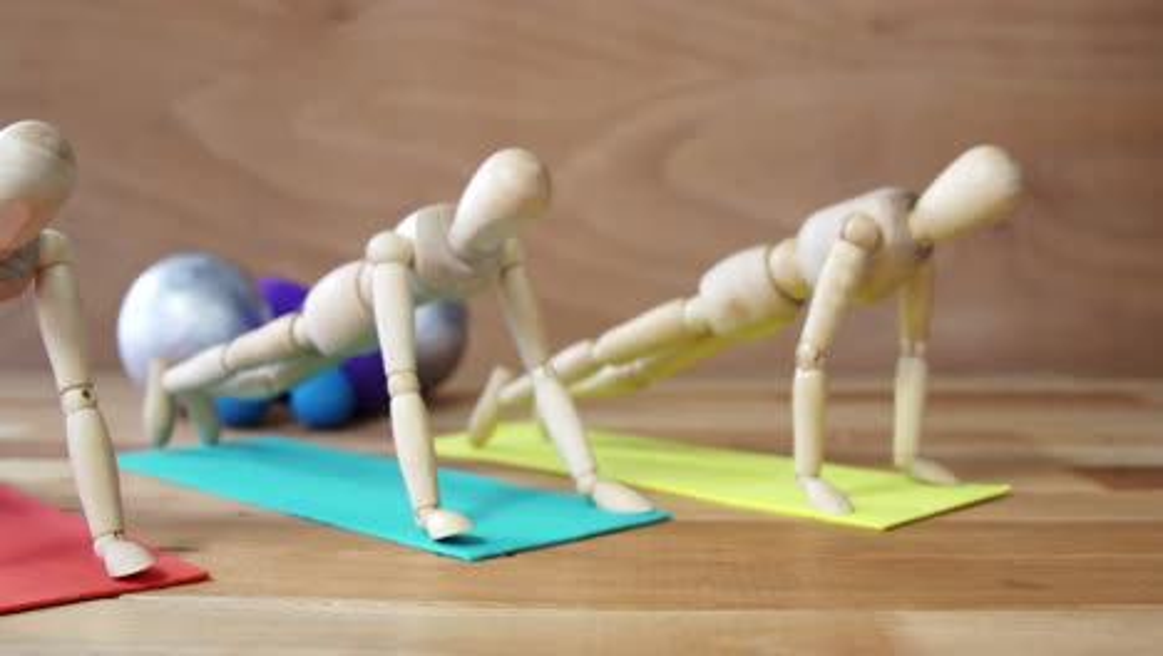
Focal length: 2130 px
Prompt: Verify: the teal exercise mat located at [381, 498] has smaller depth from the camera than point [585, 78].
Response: Yes

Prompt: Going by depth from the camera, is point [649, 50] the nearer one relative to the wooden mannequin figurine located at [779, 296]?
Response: No

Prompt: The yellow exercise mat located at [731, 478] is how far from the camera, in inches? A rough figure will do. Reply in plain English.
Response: The estimated depth of the yellow exercise mat located at [731, 478] from the camera is 25 in.

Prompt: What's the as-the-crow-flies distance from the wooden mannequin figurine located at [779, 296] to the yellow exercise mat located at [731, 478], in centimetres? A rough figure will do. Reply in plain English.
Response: Going straight from the wooden mannequin figurine located at [779, 296] to the yellow exercise mat located at [731, 478] covers 6 cm.

